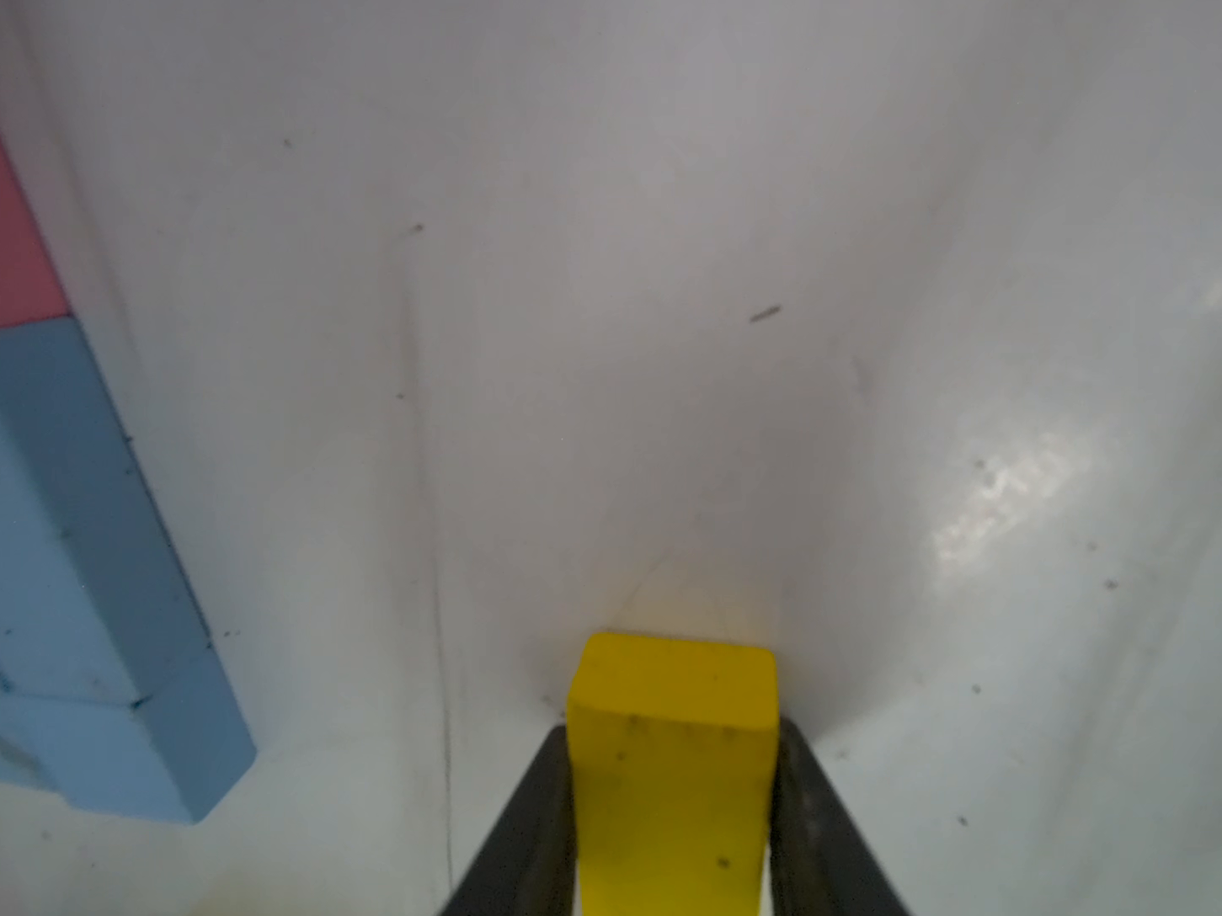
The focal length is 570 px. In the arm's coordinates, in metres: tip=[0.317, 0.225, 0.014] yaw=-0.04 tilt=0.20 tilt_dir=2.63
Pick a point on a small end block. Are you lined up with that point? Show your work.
Small end block: at (673, 698)
Where the gripper would land: (672, 763)
Gap right in the image ~ 0.001 m
Gap up in the image ~ 0.019 m
Image right, in the arm's axes = (cos(yaw), sin(yaw)) = (cos(-0.04), sin(-0.04)) = (0.999, -0.040)
Image up, in the arm's axes = (-sin(yaw), cos(yaw)) = (0.040, 0.999)
Move = gap right * image right + gap up * image up = 0.001 * (0.999, -0.040) + 0.019 * (0.040, 0.999) = (0.002, 0.019) m
Goal = tip + move = (0.317, 0.225) + (0.002, 0.019) = (0.319, 0.244) m
Length of the move = sqrt(0.002**2 + 0.019**2) = 0.019 m
Lined up (within 0.02 m)? 0.019 < 0.02, so yes
